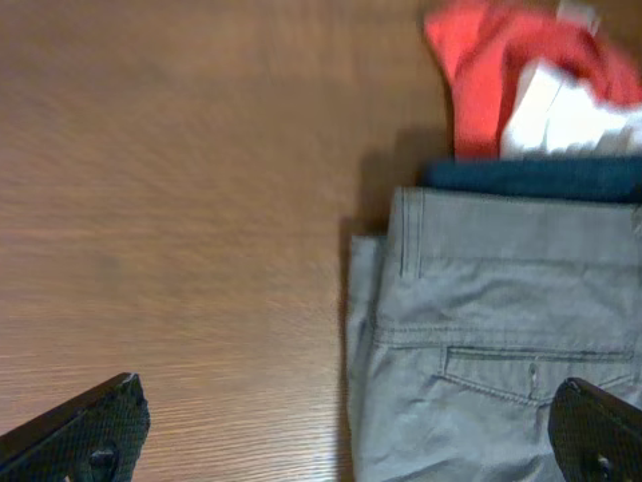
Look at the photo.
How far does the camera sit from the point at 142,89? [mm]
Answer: 252 millimeters
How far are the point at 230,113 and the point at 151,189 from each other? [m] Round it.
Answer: 0.06 meters
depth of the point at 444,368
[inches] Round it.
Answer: 10 inches
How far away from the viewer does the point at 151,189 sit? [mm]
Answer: 251 millimeters
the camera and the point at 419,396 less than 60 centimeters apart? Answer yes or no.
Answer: Yes
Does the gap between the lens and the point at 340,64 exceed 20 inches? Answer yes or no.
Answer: No
